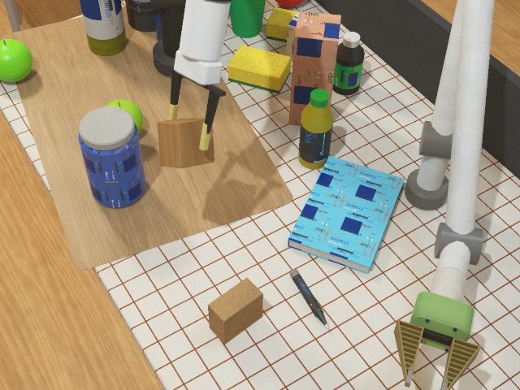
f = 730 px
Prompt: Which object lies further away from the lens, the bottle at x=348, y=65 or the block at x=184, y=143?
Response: The bottle

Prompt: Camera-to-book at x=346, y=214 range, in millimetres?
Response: 1153 mm

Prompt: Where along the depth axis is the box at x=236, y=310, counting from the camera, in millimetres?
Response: 985 mm

